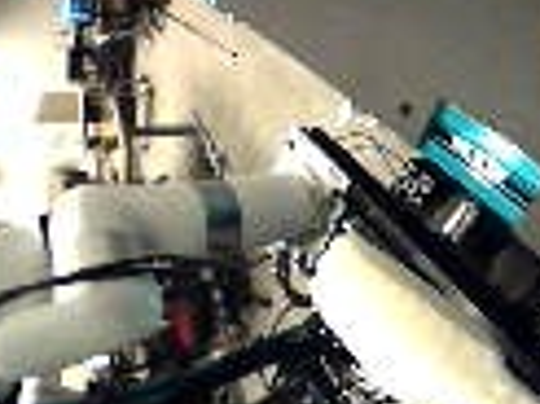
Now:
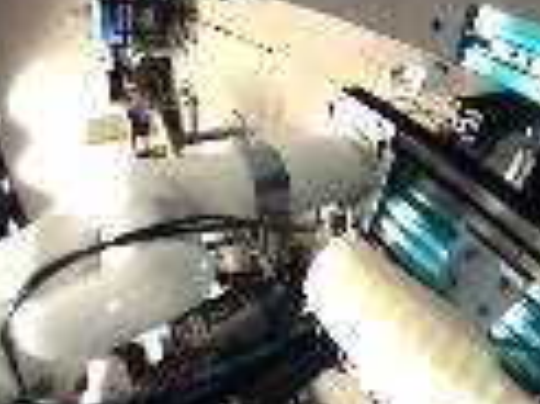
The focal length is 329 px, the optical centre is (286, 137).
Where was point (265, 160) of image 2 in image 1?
[220, 198]
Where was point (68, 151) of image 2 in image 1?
[18, 125]
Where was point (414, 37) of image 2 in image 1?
[379, 109]
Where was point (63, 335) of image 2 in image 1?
[11, 357]
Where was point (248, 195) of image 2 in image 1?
[200, 231]
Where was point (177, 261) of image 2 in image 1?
[126, 301]
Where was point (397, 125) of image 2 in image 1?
[352, 177]
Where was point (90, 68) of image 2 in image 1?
[52, 42]
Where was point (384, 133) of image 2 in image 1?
[338, 183]
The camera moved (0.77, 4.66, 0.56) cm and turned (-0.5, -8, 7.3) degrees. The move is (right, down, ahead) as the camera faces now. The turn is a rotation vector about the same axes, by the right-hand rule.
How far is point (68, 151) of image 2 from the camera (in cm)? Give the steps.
Match in image 1: (18, 125)
Lens distortion: too large to triangulate
Depth ~ 543.6 cm
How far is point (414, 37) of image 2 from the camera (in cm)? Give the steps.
Match in image 1: (379, 109)
Lens distortion: too large to triangulate
Depth ~ 25.5 cm
